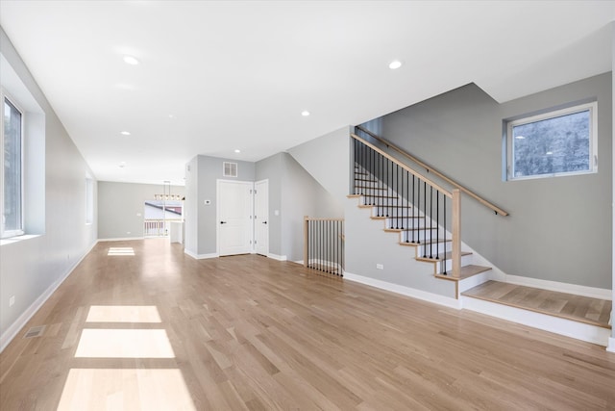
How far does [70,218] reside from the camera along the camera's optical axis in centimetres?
536

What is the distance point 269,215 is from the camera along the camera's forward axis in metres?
7.07

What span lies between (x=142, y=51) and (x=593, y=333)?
4817 millimetres

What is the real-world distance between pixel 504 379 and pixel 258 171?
670 cm

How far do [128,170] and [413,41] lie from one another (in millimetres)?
9951

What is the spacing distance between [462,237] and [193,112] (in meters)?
4.59

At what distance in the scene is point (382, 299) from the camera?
360cm

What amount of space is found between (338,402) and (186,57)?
10.2ft

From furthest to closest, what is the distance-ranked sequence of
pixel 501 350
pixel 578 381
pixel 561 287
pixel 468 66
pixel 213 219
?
1. pixel 213 219
2. pixel 561 287
3. pixel 468 66
4. pixel 501 350
5. pixel 578 381

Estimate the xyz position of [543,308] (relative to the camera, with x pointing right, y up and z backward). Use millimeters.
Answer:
(2418, -1054, -2760)

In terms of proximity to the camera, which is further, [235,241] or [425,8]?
[235,241]

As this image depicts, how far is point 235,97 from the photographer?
11.6 ft

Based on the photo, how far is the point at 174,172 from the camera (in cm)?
963

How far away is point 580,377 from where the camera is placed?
1907mm

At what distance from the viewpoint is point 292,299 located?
3.61m

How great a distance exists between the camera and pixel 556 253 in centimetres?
336

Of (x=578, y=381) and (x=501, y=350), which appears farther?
(x=501, y=350)

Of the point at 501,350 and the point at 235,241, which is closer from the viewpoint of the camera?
the point at 501,350

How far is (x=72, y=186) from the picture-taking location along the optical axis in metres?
5.62

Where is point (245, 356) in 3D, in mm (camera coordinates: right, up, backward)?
(-502, -1223, -2182)

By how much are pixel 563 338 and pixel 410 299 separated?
1477mm

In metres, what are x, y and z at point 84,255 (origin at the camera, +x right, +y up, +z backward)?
(-6.17, -1.38, -7.44)

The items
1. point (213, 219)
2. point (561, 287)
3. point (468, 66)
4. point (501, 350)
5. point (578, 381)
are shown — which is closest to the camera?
point (578, 381)
